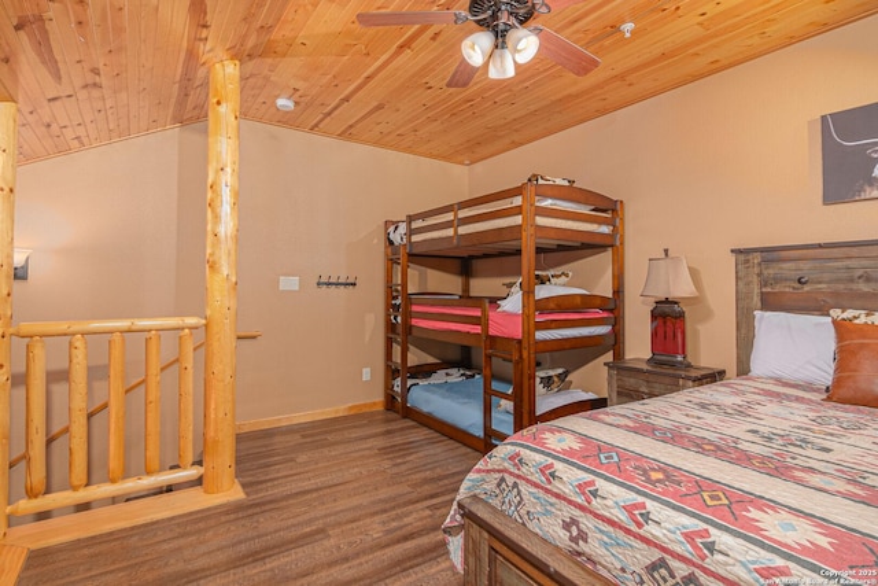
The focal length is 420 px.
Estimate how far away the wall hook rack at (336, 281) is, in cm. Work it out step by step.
Edge pixels: (316, 281), (357, 282)
Physical size ≈ 38.6 cm
Apparent size = √((357 - 316)² + (282 - 281)²) = 41 px
Depth = focal length · physical size / apparent size = 420 · 38.6 / 41 = 395.4 cm
